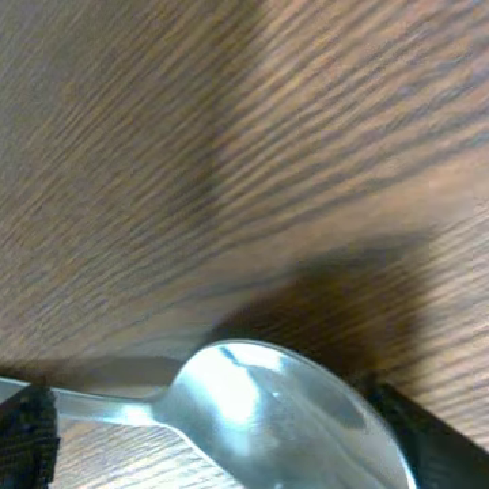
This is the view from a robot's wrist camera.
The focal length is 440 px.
Input: Relative to the TCP, is the spoon located at column 253, row 400 off to the right?
A) Yes B) No
Output: A
Input: How far forward is the spoon located at column 253, row 400, measured from the fingertips along where the gripper points?
Output: 0.8 cm
